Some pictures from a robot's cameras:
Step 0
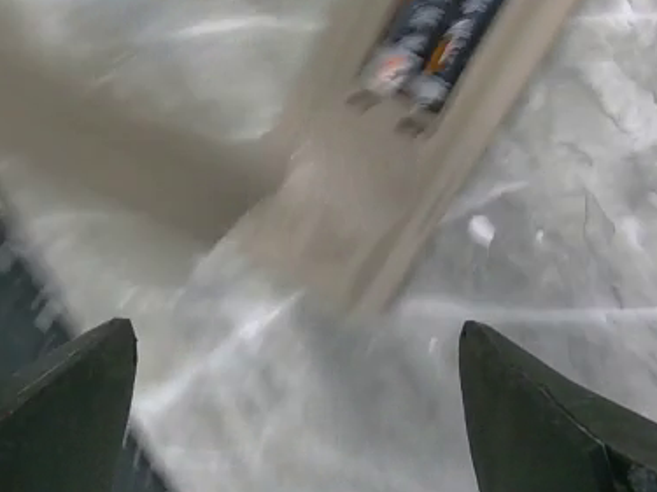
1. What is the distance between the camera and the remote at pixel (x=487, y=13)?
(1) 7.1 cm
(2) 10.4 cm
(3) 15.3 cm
3
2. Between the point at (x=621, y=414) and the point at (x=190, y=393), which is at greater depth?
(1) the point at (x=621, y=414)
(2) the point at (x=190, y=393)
2
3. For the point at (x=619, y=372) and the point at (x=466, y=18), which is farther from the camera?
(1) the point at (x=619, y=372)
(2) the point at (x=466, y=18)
1
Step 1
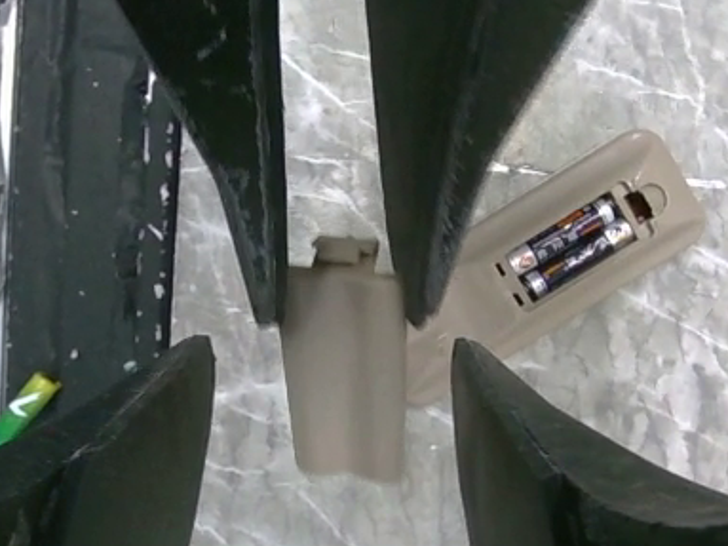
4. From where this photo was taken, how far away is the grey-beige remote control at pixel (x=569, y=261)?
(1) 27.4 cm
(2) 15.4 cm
1
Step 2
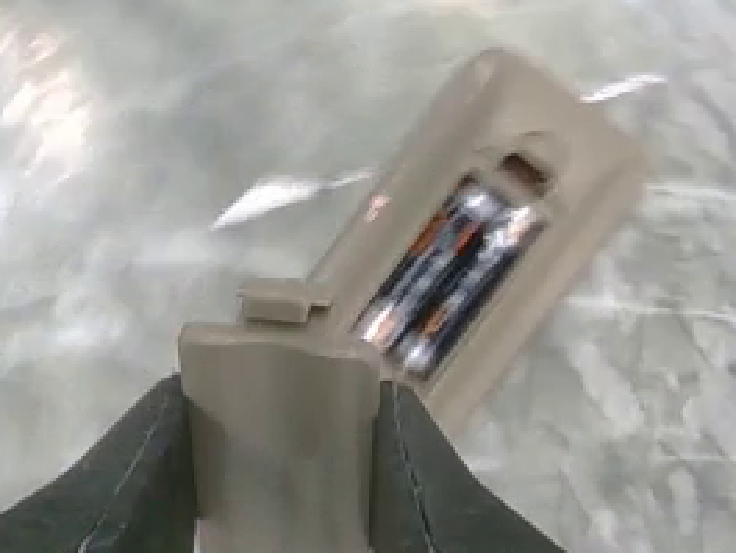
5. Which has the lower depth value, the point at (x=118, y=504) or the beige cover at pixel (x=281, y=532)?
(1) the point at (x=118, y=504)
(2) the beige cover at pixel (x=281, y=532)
1
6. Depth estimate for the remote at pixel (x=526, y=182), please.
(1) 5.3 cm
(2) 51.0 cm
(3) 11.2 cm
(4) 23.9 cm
4
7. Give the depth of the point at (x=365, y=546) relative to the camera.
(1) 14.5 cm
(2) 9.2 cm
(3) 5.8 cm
1
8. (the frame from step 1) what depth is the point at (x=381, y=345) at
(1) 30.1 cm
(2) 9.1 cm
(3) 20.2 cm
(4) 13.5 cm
4
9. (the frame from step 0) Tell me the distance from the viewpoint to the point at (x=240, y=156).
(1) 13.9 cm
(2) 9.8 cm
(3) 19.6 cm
3
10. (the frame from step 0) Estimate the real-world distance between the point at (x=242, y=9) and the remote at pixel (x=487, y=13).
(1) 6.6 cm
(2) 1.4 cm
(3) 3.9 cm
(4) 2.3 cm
1
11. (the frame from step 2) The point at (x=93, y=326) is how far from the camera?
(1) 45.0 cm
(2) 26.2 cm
2
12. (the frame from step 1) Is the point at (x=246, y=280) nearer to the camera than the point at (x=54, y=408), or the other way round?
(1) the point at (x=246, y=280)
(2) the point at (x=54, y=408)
1
